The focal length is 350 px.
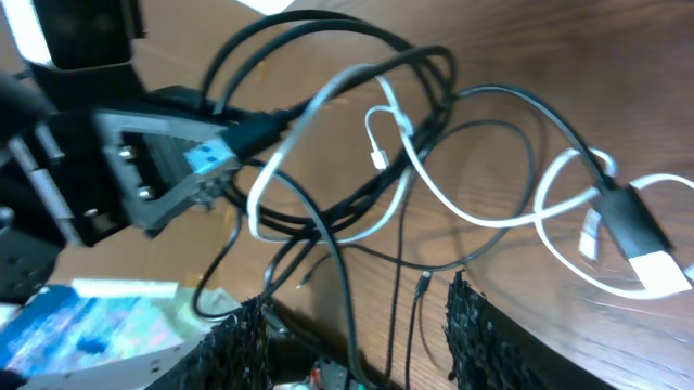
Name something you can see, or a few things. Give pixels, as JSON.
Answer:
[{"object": "white cord", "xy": [455, 208]}]

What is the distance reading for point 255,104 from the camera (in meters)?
1.01

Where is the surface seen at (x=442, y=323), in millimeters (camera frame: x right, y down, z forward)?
(23, 30, 82)

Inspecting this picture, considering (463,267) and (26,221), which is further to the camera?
(463,267)

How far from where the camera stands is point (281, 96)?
0.86m

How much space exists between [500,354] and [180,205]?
150 millimetres

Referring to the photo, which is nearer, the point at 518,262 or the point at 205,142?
the point at 205,142

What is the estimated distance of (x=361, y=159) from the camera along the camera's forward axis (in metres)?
0.55

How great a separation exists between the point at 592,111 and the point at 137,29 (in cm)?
34.3

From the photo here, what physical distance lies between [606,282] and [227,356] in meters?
0.30

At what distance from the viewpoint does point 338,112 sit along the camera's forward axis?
2.073 feet

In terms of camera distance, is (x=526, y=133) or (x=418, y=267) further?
(x=418, y=267)

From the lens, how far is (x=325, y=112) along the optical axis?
0.67 metres

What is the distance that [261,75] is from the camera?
1.02m

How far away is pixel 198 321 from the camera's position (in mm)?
995

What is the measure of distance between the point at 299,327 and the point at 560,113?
491mm

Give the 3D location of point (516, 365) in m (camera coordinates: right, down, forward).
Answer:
(0.030, 0.030, 0.061)

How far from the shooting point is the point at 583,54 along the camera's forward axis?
31.2 centimetres
